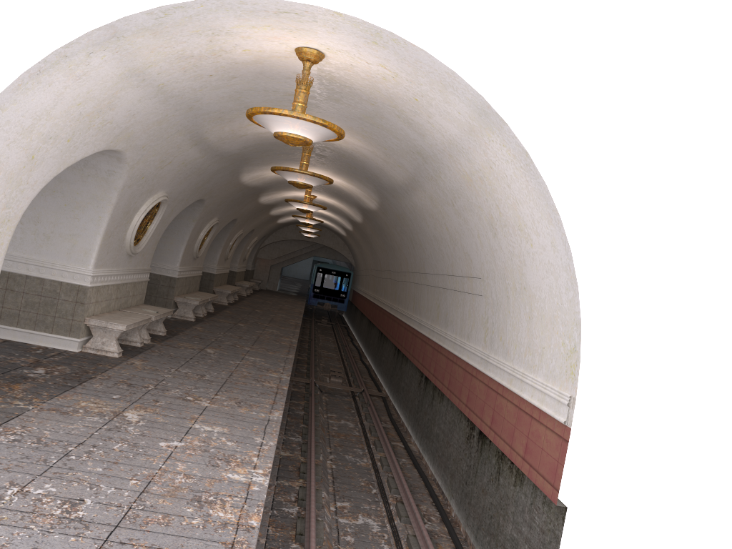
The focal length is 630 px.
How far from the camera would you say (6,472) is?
463cm

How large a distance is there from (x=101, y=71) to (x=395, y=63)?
2697 mm

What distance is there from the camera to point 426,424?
1139cm

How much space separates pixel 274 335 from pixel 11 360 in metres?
8.02

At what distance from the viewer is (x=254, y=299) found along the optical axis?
26.7m

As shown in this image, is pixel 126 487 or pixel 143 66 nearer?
pixel 126 487

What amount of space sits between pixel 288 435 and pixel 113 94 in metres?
6.45

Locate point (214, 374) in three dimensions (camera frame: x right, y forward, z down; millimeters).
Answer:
(-2290, 9558, 1514)

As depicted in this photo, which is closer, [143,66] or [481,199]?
[143,66]

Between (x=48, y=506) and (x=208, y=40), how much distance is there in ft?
13.8

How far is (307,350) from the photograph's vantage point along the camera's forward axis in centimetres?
2171

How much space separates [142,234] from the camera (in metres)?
11.2

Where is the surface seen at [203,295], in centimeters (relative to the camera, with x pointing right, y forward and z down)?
(-445, 1734, 58)

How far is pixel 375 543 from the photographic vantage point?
7.41 m

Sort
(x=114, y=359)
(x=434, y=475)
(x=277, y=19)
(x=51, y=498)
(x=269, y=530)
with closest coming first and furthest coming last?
(x=51, y=498)
(x=277, y=19)
(x=269, y=530)
(x=114, y=359)
(x=434, y=475)

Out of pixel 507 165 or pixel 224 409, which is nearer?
pixel 507 165

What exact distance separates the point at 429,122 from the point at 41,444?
4.87m

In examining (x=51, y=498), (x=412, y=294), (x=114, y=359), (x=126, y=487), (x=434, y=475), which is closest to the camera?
(x=51, y=498)

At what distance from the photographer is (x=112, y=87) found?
625 cm

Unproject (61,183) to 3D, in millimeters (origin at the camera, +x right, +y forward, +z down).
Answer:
(-4295, 8930, -1284)

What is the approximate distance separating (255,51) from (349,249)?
27.7 m

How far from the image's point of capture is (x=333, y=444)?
1120cm

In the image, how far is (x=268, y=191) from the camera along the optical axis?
17918 millimetres
